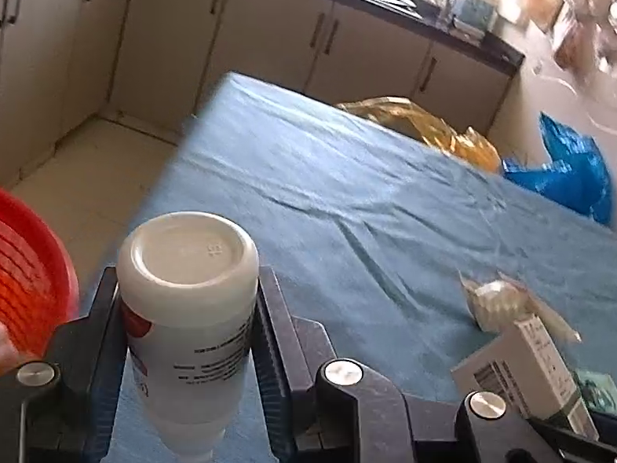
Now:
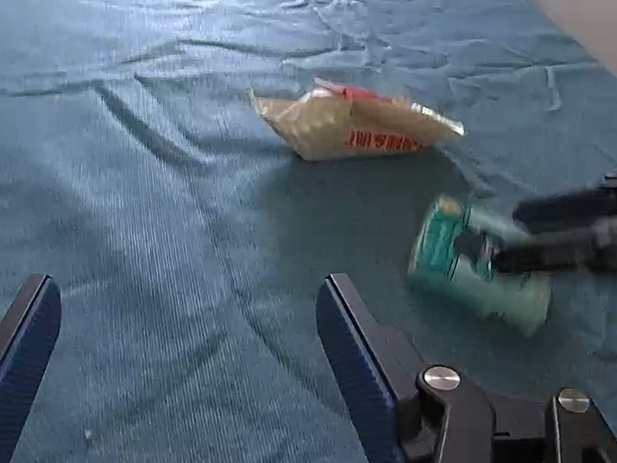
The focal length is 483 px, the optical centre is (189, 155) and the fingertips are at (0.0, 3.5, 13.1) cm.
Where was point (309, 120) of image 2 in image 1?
[500, 303]
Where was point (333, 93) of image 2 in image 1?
[517, 288]
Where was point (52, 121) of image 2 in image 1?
[306, 235]
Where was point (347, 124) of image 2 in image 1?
[520, 313]
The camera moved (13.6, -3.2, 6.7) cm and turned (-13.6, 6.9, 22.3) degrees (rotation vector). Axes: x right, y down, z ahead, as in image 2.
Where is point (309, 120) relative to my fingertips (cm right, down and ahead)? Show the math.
Match in image 1: (500, 303)
Lens distortion: too large to triangulate
Depth by eye ≈ 25.3 cm
Right of the camera ≈ 6.5 cm
Down from the camera ≈ -1.8 cm
From the fingertips = (right, down, depth) - fingertips = (6.5, -1.8, 25.3) - (0.0, 3.5, 13.1) = (6.5, -5.3, 12.2) cm
Is that point where the fingertips would close? no
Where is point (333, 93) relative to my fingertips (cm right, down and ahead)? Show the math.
Match in image 1: (517, 288)
Lens distortion: too large to triangulate
Depth by eye ≈ 25.7 cm
Right of the camera ≈ 8.0 cm
Down from the camera ≈ -3.4 cm
From the fingertips = (right, down, depth) - fingertips = (8.0, -3.4, 25.7) - (0.0, 3.5, 13.1) = (8.0, -6.9, 12.6) cm
Is that point where the fingertips would close? no
